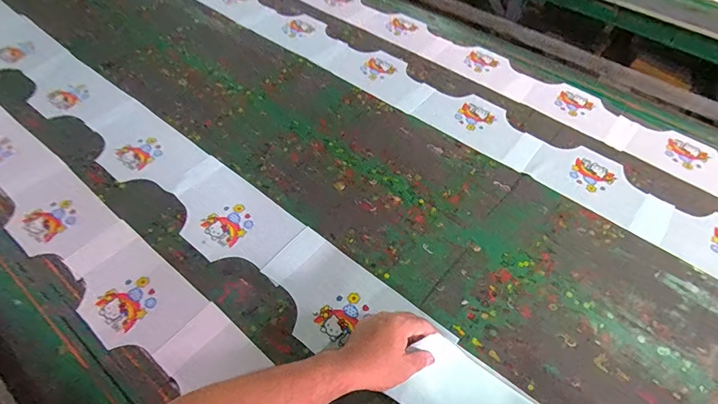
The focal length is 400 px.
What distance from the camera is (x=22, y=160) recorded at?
2.520ft

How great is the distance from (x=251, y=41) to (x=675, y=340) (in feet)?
3.52

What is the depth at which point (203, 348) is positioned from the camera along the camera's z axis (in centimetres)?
57.1

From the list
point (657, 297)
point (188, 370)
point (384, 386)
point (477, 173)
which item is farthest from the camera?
point (477, 173)

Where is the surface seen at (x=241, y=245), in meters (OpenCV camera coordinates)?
(-0.198, 0.074, 0.670)

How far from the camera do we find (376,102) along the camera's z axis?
903 mm

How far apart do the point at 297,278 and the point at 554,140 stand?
0.60m

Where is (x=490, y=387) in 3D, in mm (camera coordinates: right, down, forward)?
(179, 255, 539)

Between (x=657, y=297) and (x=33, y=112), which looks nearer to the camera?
(x=657, y=297)

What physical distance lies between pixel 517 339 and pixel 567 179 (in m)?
0.35

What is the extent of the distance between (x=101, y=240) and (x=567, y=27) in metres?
1.55

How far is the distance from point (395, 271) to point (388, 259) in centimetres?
2.5

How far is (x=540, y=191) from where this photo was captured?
0.76m

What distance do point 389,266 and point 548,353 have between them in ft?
0.87

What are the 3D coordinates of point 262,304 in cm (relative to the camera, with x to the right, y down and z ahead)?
(-14.9, 15.8, 61.3)

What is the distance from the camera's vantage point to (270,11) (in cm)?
107.9

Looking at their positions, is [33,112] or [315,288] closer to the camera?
[315,288]

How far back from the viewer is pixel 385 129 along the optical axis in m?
0.84

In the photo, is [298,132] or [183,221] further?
[298,132]

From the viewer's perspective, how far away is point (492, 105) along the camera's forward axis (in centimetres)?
89.5

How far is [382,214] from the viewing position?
719 mm

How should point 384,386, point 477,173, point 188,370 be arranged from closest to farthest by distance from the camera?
point 384,386 < point 188,370 < point 477,173

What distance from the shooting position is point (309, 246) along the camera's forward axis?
67.1cm
